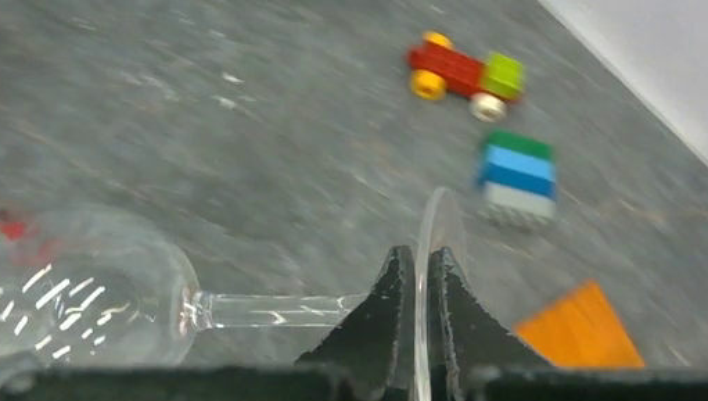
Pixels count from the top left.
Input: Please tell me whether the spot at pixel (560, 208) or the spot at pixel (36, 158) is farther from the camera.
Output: The spot at pixel (560, 208).
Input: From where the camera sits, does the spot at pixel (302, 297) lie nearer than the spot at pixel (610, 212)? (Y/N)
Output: Y.
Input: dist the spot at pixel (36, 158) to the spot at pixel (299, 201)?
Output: Approximately 191 mm.
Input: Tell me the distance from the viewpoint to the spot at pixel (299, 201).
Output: Approximately 501 mm.
